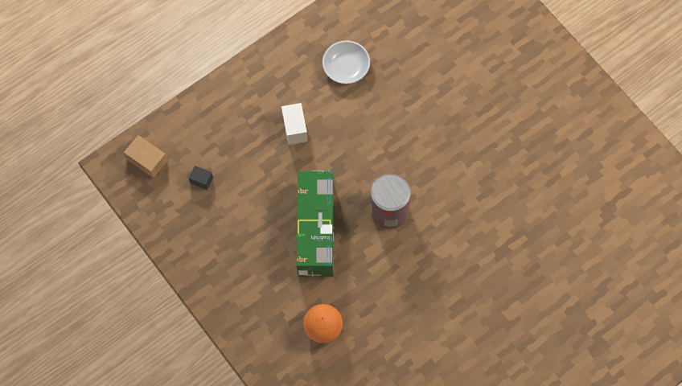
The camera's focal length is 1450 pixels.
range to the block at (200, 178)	282cm
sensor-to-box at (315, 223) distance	274cm
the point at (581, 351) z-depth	272cm
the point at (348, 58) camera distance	293cm
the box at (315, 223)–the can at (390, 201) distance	15cm
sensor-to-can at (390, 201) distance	271cm
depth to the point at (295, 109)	285cm
